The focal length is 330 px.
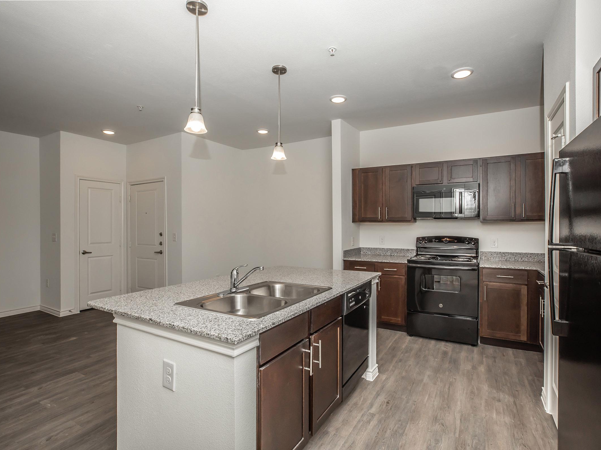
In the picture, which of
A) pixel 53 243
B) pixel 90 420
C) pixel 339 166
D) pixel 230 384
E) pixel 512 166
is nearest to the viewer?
pixel 230 384

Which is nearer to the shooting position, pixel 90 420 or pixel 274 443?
pixel 274 443

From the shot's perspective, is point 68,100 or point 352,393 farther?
point 68,100

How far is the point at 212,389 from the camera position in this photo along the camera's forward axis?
1421 mm

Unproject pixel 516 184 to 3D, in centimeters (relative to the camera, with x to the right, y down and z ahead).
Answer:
(232, -44, 344)

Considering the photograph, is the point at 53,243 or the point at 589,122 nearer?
the point at 589,122

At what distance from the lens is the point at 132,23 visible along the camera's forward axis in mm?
2187

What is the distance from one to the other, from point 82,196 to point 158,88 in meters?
2.74

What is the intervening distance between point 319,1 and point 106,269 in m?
5.08

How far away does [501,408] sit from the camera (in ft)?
7.44

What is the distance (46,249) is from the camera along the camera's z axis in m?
5.02

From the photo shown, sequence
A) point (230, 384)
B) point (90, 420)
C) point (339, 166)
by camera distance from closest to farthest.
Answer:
point (230, 384), point (90, 420), point (339, 166)

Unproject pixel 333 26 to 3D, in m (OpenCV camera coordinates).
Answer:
(0.22, -1.33, 2.19)

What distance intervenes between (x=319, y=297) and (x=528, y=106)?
3470 millimetres

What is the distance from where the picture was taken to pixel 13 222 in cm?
486

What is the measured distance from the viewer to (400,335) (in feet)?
12.5

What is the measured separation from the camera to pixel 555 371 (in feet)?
6.87

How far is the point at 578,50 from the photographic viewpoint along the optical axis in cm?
156

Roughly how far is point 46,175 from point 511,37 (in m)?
5.90

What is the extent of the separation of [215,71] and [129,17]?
31.0 inches

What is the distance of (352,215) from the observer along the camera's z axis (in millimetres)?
4415

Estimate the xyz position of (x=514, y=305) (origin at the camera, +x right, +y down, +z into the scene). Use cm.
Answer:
(218, 82, 326)

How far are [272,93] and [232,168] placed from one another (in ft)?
8.43
